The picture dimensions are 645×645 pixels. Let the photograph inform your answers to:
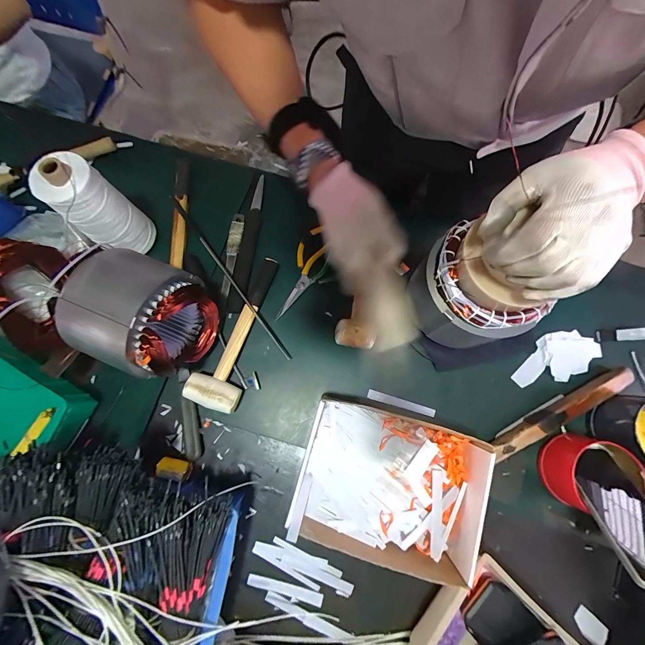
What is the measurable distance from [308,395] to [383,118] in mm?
509

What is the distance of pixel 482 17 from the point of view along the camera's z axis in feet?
0.694

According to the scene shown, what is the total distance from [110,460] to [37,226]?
45.3 cm

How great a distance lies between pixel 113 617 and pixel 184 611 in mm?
74

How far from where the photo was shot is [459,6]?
8.19 inches

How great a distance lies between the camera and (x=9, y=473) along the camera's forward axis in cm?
33.9

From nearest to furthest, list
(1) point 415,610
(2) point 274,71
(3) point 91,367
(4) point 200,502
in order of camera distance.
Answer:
(2) point 274,71 < (4) point 200,502 < (1) point 415,610 < (3) point 91,367

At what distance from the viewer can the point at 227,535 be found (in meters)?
0.369

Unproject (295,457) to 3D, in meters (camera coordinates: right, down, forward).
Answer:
(-0.042, 0.214, 0.466)

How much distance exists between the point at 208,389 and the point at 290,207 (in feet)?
1.148

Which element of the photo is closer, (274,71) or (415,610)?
(274,71)

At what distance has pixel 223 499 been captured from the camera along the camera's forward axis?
0.371m

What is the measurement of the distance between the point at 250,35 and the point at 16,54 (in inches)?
45.48

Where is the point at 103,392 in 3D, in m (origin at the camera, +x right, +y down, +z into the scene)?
(-0.359, 0.115, 0.485)

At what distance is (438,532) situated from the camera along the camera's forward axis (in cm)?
40.1

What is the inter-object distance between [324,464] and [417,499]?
0.442ft

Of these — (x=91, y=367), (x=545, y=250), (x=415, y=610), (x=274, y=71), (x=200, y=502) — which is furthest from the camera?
(x=91, y=367)

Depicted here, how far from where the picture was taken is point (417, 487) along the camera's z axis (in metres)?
0.409

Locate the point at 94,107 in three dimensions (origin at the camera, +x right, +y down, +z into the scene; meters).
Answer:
(-0.835, -0.788, 1.082)

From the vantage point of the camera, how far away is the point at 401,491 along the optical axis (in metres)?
0.409

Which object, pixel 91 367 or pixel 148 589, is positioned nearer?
pixel 148 589

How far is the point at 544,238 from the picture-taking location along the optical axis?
223mm

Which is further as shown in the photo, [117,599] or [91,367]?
[91,367]
